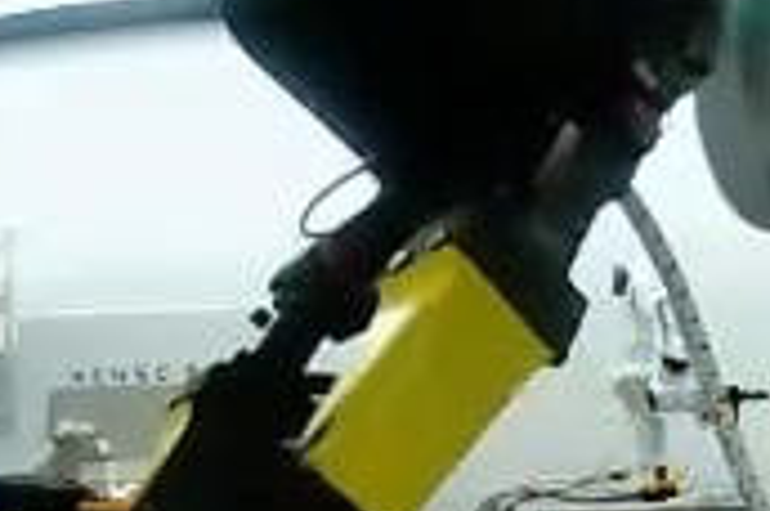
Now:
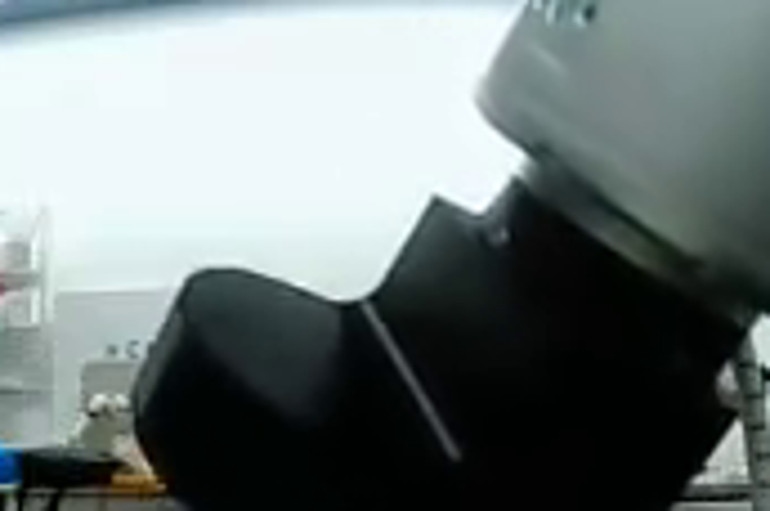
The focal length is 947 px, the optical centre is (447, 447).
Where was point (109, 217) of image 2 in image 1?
[73, 242]
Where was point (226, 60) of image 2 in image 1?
[192, 83]
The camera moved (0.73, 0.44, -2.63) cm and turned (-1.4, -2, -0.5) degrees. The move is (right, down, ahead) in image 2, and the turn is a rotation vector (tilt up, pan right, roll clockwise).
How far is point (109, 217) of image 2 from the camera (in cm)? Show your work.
Same point in image 1: (73, 242)
Lens distortion: too large to triangulate
Depth by eye ≈ 310.2 cm
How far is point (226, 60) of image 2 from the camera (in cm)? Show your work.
Same point in image 1: (192, 83)
Lens distortion: too large to triangulate
Depth by eye ≈ 313.7 cm
